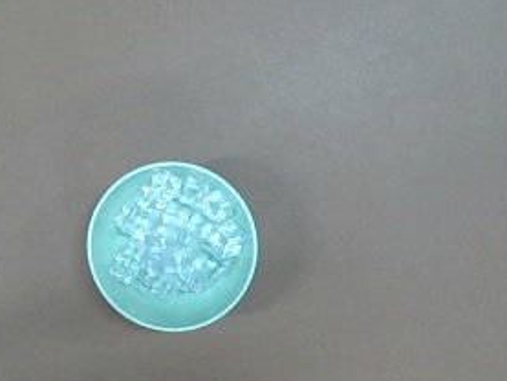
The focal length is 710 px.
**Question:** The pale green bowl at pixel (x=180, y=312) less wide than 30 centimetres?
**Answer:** Yep

